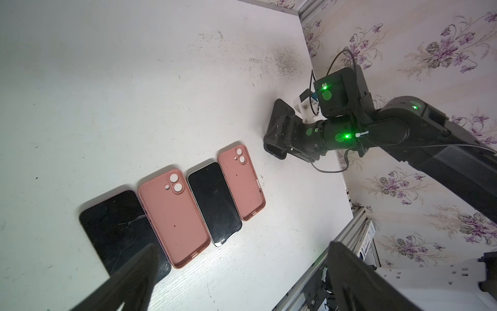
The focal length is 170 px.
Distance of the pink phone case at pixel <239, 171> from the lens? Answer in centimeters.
39 centimeters
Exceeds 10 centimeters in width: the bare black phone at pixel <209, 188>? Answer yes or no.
no
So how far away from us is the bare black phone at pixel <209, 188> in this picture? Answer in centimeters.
34 centimeters
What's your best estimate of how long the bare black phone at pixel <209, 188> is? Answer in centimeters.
14 centimeters
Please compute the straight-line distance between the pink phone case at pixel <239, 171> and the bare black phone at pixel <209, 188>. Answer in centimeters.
8 centimeters
